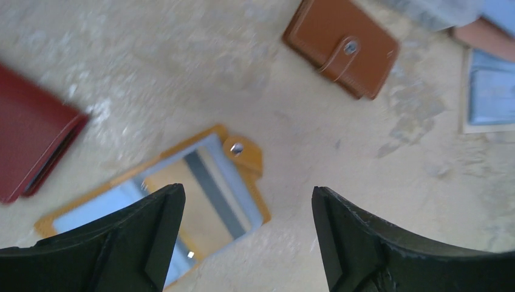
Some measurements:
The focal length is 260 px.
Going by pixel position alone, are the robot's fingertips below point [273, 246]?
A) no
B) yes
A)
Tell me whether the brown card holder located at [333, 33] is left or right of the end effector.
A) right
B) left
A)
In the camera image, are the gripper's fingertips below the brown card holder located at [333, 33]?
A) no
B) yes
B)
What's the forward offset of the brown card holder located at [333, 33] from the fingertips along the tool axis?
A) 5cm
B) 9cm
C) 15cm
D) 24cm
C)
